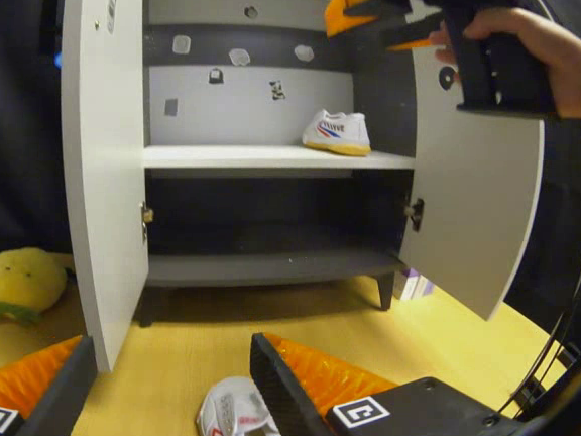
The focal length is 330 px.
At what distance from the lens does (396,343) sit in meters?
0.537

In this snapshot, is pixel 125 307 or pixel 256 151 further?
pixel 256 151

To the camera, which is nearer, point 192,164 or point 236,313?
point 192,164

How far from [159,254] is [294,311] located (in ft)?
0.951

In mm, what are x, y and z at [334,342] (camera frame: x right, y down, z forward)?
(95, 245, 535)

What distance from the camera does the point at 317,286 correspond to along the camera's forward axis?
0.727 m

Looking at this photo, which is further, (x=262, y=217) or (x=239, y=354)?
(x=262, y=217)

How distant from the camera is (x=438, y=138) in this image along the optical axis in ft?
1.577

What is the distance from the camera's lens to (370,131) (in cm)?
71.2

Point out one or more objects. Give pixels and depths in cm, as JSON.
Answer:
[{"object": "yellow plush toy", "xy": [24, 283], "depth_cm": 41.7}, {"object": "shoe cabinet", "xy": [258, 75], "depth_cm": 68.8}]

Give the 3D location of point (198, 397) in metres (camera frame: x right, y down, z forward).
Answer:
(-0.097, 0.283, 0.372)

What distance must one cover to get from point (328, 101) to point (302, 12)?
0.267m

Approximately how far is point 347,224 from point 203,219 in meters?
0.345

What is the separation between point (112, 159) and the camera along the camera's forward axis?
0.256 meters

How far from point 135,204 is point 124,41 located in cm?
22.9

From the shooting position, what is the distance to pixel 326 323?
23.22 inches

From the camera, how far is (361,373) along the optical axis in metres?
0.117

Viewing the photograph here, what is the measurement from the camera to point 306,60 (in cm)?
71.1
